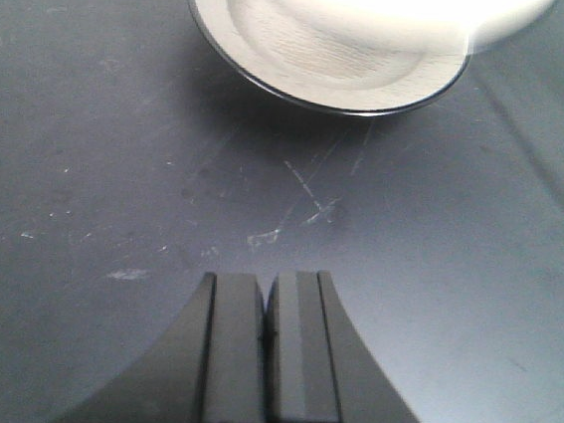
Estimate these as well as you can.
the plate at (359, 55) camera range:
14.9 inches
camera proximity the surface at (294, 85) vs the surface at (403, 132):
the surface at (294, 85)
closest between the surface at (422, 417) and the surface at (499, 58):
the surface at (422, 417)
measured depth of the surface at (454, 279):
13.3 inches
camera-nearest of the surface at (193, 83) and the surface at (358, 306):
the surface at (358, 306)
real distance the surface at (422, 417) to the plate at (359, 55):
10.0 inches
